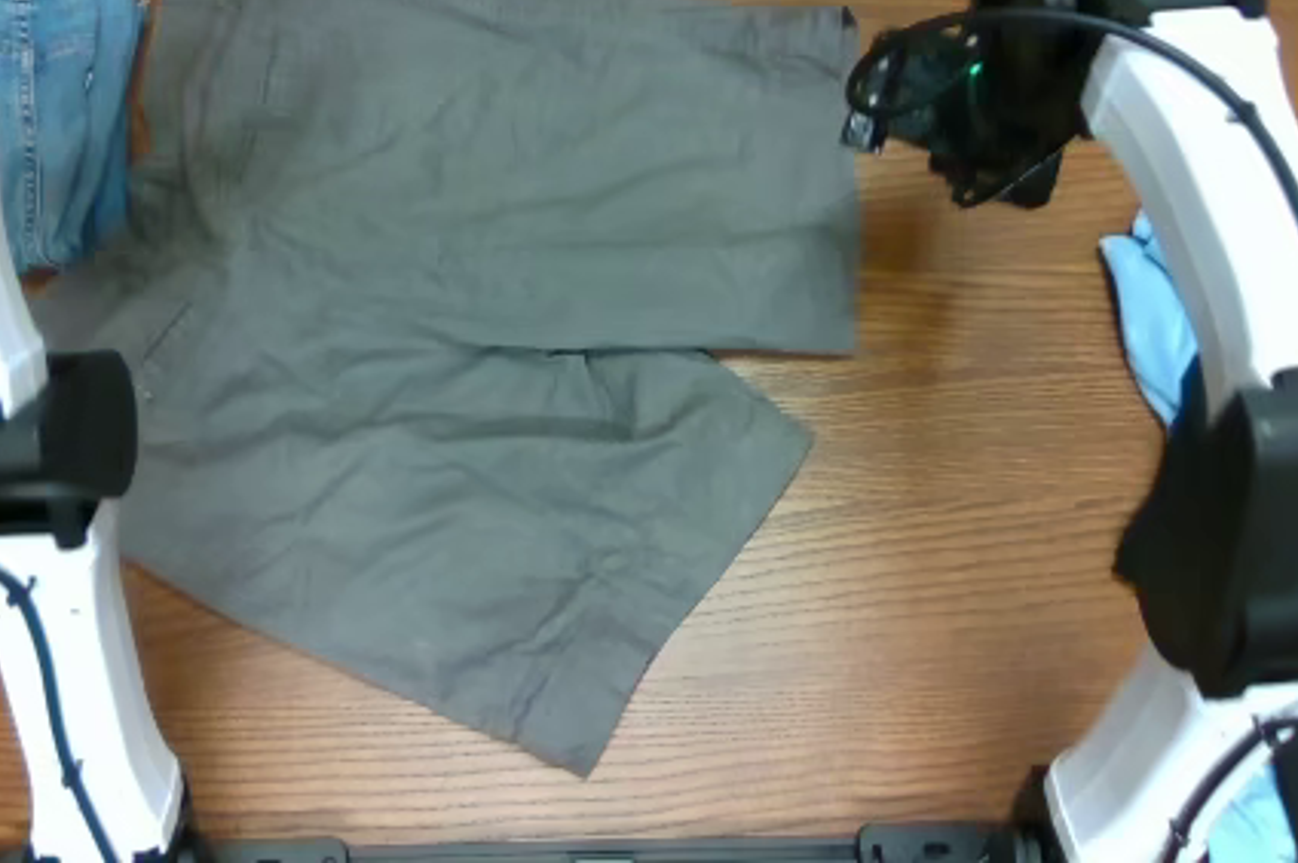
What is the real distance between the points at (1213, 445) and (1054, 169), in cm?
31.3
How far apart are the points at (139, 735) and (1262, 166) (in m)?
0.546
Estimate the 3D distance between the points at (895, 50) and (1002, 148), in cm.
8.5
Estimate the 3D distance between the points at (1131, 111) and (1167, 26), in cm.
3.6
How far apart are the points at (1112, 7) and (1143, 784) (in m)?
0.328
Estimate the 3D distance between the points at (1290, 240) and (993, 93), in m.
0.222
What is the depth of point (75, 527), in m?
0.574
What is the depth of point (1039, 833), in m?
0.701
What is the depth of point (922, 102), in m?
0.748
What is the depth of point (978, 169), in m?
0.756
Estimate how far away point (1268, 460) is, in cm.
44.4
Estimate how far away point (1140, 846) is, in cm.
63.6
